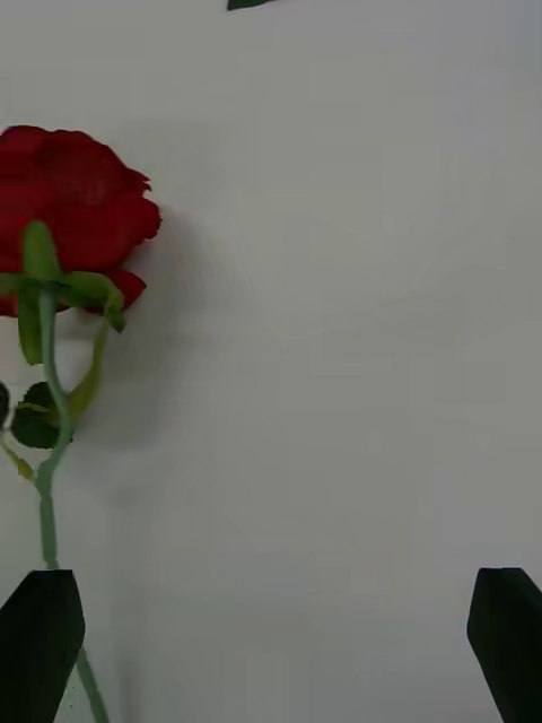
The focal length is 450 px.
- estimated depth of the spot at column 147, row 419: 22.7 cm.
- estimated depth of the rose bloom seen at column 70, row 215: 17.2 cm.
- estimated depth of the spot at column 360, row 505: 21.3 cm.
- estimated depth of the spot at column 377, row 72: 22.8 cm.
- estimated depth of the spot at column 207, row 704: 21.3 cm.
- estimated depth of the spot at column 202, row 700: 21.3 cm.
